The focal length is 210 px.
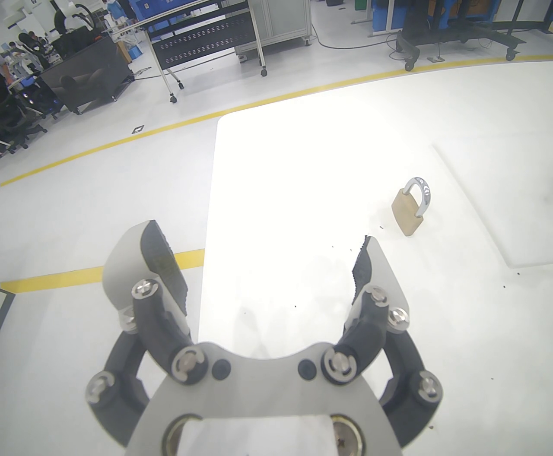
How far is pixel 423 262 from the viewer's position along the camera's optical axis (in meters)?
0.212

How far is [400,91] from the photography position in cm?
37.8

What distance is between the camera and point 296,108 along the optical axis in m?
0.405

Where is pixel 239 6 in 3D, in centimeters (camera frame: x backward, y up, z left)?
(-177.1, 205.0, 26.6)

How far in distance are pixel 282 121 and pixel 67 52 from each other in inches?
152.96

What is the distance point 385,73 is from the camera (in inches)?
68.89

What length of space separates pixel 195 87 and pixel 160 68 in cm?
46.0

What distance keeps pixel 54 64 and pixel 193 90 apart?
70.87 inches

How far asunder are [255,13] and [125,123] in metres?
1.920

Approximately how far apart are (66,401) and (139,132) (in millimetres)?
2152

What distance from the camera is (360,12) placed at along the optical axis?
3043mm

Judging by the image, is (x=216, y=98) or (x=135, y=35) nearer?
(x=216, y=98)

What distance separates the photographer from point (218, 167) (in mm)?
347

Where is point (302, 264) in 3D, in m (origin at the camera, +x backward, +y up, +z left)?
(-0.236, -0.040, -0.039)

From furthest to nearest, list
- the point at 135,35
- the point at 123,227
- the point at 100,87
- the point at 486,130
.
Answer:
the point at 135,35 → the point at 100,87 → the point at 123,227 → the point at 486,130

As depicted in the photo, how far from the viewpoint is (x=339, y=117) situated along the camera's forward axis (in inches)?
14.39

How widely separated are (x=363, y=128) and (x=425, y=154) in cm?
10.6

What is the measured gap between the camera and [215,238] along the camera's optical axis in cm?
27.6

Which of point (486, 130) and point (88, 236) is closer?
point (486, 130)

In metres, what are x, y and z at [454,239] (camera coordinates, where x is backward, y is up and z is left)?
(-0.217, -0.012, -0.203)

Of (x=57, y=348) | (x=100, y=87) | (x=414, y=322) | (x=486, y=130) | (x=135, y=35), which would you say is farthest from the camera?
(x=135, y=35)

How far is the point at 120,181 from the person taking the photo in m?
1.593

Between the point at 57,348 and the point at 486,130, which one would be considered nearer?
the point at 486,130
